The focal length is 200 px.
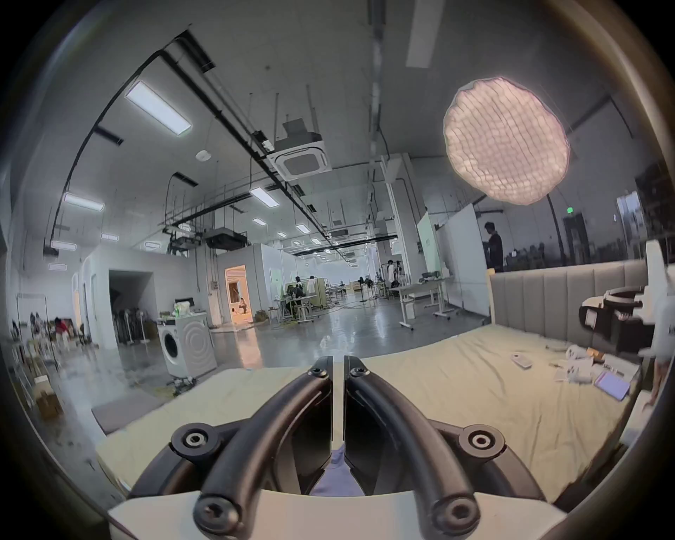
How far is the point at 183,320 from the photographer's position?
2.012 metres

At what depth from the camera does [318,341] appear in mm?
3547

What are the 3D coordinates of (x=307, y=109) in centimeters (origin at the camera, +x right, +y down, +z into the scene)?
(-73.5, -395.3, 384.4)

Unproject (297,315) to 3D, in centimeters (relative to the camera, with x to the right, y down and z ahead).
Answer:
(-132.4, 146.0, 641.4)

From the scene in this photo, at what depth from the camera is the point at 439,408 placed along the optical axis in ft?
1.705

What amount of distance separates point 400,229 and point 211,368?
6.114m

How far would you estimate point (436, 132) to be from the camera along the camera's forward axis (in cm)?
485.9

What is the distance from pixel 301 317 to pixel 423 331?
162.76 inches

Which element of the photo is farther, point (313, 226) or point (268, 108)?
point (313, 226)

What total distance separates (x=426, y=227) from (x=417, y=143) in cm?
366.4

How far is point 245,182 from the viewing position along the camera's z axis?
6119mm

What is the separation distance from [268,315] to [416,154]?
312.28 inches

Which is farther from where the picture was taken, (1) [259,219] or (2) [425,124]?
(1) [259,219]

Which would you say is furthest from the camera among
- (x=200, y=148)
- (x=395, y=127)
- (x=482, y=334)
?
(x=395, y=127)

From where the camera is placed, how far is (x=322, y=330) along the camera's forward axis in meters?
4.508

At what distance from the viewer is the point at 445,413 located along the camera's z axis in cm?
48.0

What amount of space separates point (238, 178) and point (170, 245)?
3.576 metres

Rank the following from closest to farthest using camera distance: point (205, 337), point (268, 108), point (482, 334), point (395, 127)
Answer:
point (482, 334) → point (205, 337) → point (268, 108) → point (395, 127)

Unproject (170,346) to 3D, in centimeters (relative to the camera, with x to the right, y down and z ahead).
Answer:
(-223.2, 100.8, 193.0)

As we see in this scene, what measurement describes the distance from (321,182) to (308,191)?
29.75 inches

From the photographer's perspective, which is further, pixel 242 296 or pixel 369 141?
pixel 242 296

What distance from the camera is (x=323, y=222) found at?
28.006 ft

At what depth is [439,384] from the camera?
666mm
